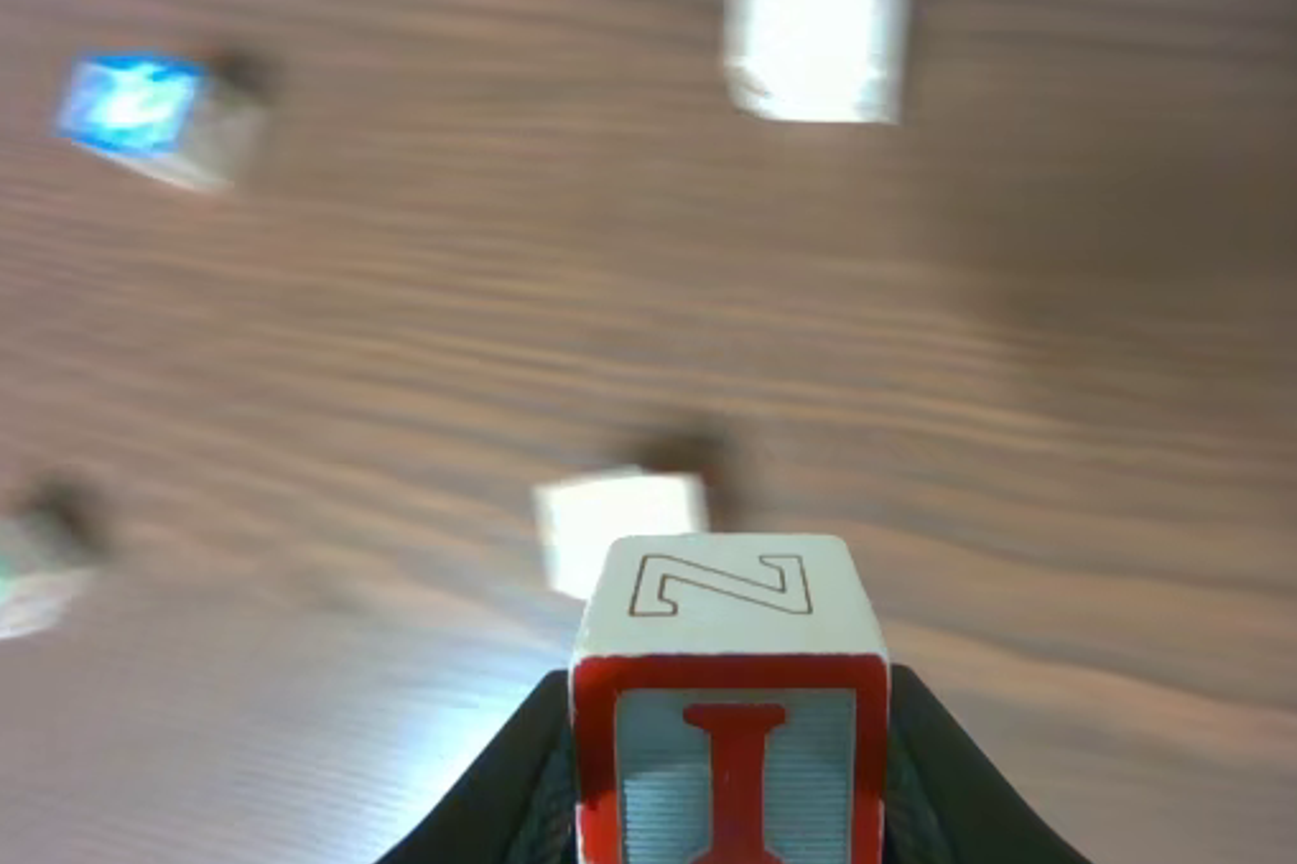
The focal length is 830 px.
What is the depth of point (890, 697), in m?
0.080
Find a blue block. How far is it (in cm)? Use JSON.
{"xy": [131, 93], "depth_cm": 25.0}
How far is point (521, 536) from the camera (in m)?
0.252
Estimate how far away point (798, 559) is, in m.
0.094
